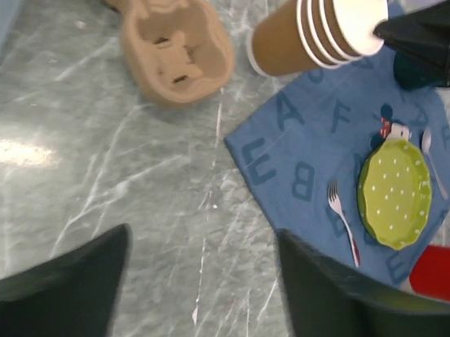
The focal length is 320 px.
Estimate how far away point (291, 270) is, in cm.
12.5
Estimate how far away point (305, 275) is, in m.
0.105
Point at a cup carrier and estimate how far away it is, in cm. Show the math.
Position in the image: (174, 48)
Edge pixels: (125, 59), (223, 26)
Size in pixels = sqrt((223 - 125)^2 + (59 - 26)^2) = 103 px
Actual size ≈ 11.1 cm
Depth = focal length * actual size / size in pixels = 320 * 11.1 / 103 = 34.5 cm
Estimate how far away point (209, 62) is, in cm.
35.7
